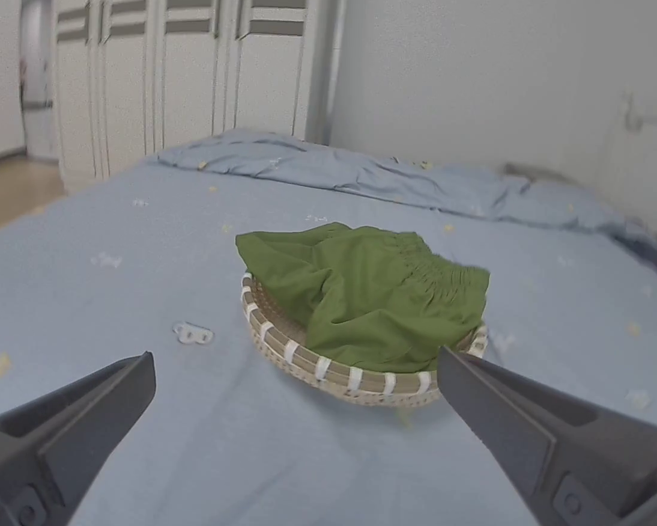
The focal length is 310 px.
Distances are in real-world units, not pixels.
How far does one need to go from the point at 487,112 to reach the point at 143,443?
204.5cm

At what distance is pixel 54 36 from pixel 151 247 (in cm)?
186.4

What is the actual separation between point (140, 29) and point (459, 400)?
5.859ft

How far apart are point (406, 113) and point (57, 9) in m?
2.187

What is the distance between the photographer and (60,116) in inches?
52.13

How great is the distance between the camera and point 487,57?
144.4 centimetres

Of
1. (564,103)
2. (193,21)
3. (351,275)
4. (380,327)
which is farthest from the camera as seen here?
(564,103)

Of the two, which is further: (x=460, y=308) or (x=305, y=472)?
(x=460, y=308)

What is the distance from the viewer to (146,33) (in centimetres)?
108.3

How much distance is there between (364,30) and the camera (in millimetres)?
1440

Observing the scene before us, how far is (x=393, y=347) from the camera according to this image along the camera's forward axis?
301 mm

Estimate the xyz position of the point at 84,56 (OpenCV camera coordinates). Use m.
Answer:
(-1.324, -1.073, 1.135)

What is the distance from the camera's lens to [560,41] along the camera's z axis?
4.366ft

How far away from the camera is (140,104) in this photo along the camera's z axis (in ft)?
4.188

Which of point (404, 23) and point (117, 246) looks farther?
point (404, 23)

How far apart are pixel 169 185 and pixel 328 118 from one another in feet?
4.111

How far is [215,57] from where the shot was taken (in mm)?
1145

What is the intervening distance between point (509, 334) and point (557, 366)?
81 mm

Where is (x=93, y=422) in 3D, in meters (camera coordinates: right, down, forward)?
(-0.054, 0.041, 0.060)

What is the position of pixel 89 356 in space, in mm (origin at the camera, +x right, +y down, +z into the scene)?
(-261, 117, 290)

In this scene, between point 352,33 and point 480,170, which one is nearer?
point 480,170

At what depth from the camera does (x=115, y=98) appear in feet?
4.144

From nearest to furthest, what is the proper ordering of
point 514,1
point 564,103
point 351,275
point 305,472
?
point 305,472
point 351,275
point 514,1
point 564,103
